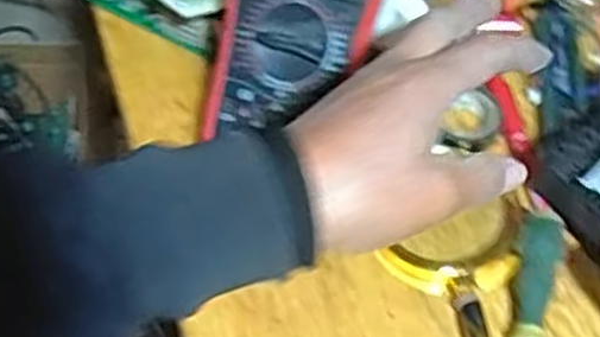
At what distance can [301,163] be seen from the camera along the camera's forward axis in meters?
0.374

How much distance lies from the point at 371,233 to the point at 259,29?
0.184m

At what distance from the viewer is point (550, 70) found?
1.969 ft

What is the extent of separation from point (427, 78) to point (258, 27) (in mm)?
152

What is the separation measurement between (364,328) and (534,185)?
0.444 feet

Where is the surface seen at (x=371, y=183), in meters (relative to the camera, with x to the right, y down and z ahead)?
(0.029, 0.006, 0.375)

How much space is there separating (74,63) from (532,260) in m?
0.744

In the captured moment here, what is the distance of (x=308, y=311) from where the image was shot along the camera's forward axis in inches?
19.87

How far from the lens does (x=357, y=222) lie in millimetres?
376

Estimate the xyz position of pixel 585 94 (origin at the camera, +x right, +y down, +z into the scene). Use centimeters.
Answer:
(18.0, -4.6, 58.1)

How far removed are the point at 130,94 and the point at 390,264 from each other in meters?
0.213

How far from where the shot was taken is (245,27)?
0.521 m

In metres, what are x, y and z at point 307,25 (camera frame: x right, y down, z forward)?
(0.004, -0.081, 0.517)

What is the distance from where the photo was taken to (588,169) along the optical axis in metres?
0.518

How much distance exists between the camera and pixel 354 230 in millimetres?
377

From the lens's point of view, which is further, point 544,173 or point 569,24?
point 569,24

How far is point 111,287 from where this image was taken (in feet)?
1.087

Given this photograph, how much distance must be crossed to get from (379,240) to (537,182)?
0.184 meters

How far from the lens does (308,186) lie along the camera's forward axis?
373 mm
